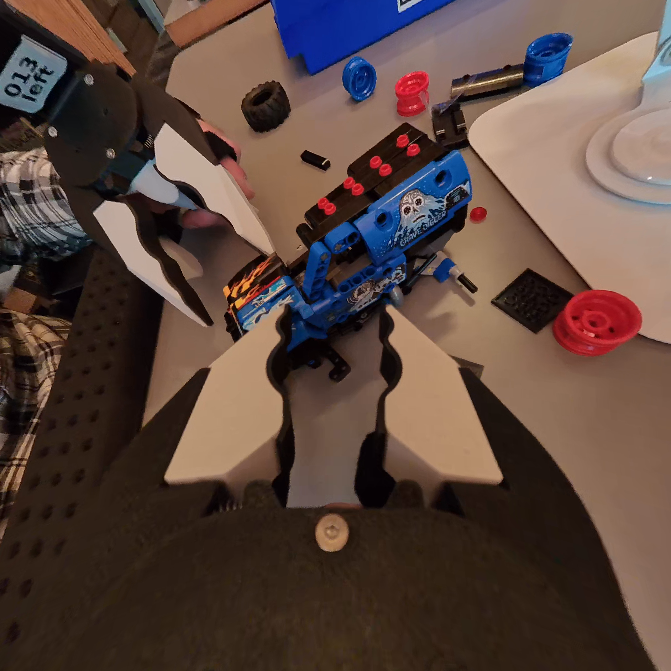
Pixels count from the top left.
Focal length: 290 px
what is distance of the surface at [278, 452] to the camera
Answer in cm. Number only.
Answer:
7.1
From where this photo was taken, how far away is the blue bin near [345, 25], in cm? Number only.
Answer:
32.3
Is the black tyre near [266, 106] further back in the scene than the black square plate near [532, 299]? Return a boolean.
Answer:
true
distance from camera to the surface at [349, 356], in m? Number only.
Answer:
0.204
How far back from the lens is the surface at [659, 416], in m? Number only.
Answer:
0.140
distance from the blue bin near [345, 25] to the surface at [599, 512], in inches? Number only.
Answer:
19.1
